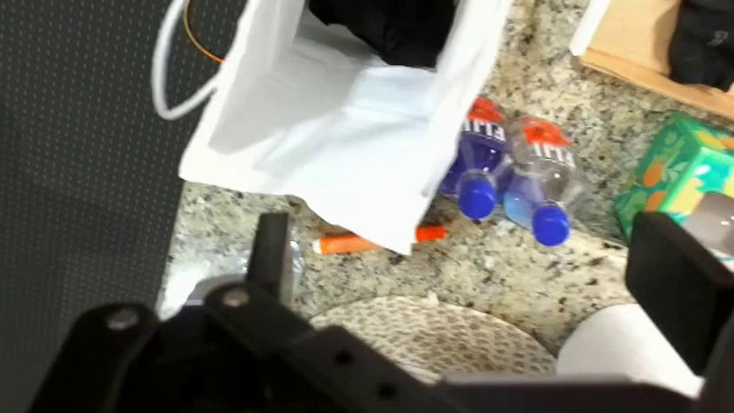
Query: Give the depth of pixel (352,364) relative to the camera.
Result: The camera is 9.2 cm from pixel (352,364).
Query: What depth does the camera see pixel (614,25) at?
Result: Close to 62.1 cm.
Query: How far from the camera would you say pixel (607,23) is?
Result: Depth: 62.0 cm.
Query: how far pixel (372,274) from pixel (352,364)
Result: Approximately 57.2 cm.
Query: How far away from the viewer does pixel (603,97) sit?
Result: It's 66.1 cm away.
Query: So how far away from us is pixel (580,279) in this picture?
Result: Close to 63.9 cm.
Query: Answer this for the image: pixel (372,274) closer to the camera than pixel (331,366)? Write 1 for yes and 0 for no.
Result: 0
Query: Give me the direct distance from pixel (580,279) to pixel (614,25).
Result: Close to 24.7 cm.
